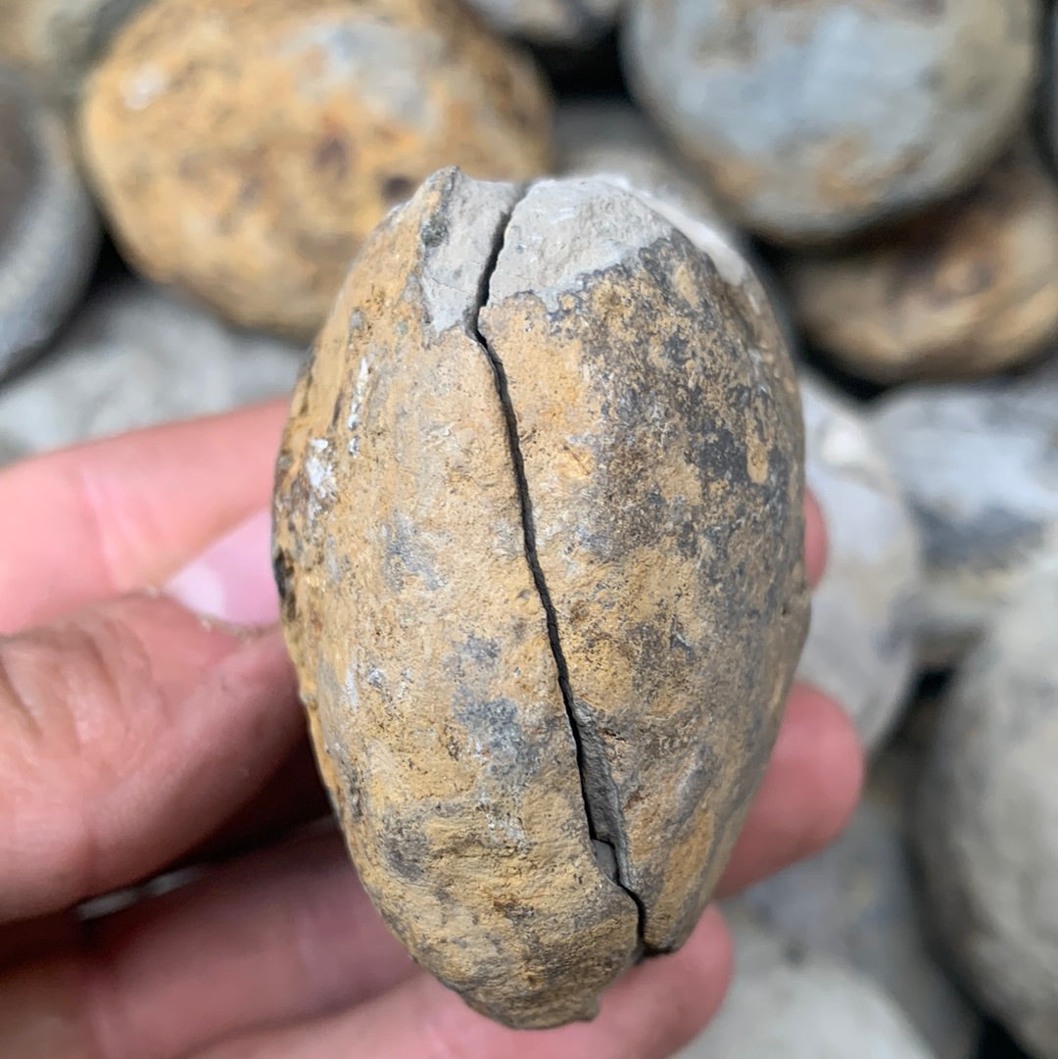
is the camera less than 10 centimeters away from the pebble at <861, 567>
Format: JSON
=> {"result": false}
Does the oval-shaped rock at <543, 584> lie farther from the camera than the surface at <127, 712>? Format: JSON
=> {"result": false}
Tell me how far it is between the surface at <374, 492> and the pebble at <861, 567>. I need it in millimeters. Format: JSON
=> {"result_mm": 96}
